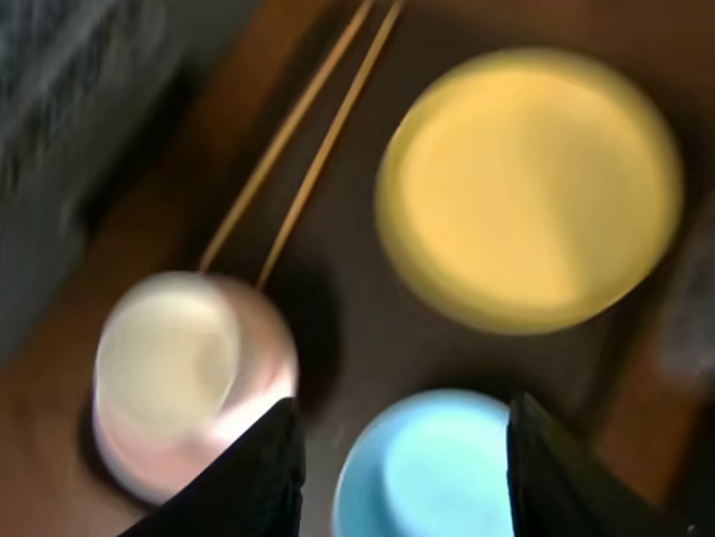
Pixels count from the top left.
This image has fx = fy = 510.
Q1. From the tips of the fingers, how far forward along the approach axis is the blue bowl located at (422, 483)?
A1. 143 millimetres.

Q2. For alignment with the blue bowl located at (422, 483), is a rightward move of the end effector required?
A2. yes

